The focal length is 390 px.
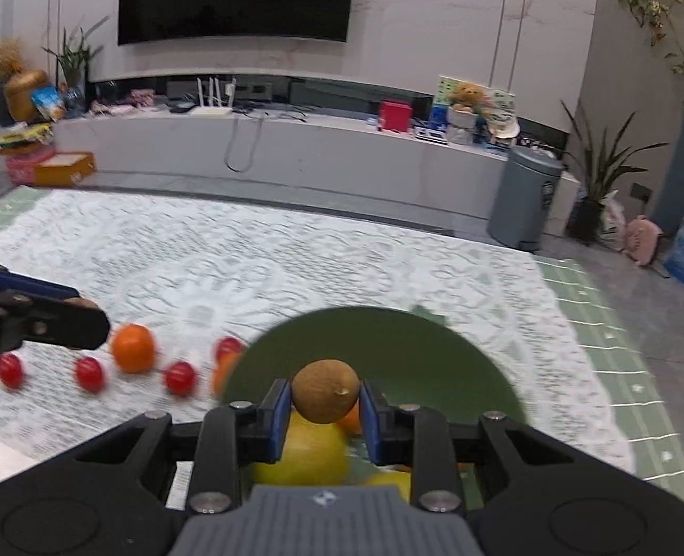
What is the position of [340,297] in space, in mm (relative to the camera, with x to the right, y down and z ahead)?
(-2, 22, 449)

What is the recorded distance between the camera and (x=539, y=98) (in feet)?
5.450

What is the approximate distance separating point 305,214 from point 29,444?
1.638 ft

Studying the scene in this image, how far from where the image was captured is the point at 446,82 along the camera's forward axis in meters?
1.683

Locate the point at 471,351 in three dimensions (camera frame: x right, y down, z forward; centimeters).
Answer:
(9.7, 5.4, 27.8)

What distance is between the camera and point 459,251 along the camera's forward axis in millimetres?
582

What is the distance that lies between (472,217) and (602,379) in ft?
4.944

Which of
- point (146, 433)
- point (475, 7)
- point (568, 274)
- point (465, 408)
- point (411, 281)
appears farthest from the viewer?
point (475, 7)

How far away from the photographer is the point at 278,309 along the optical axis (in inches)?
16.45

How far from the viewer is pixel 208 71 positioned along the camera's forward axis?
5.780 feet

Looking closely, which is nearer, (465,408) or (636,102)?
(465,408)

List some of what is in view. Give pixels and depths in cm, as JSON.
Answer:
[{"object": "green bowl", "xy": [436, 352], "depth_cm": 29.5}, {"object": "brown fruit", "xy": [325, 390], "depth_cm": 13.9}]

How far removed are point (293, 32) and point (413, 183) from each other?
2.996ft

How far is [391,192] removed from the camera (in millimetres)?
1776

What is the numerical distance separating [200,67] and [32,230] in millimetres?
1633

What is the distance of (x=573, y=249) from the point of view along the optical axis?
1.688 meters

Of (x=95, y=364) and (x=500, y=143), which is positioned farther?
(x=500, y=143)

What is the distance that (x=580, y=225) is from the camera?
1761mm
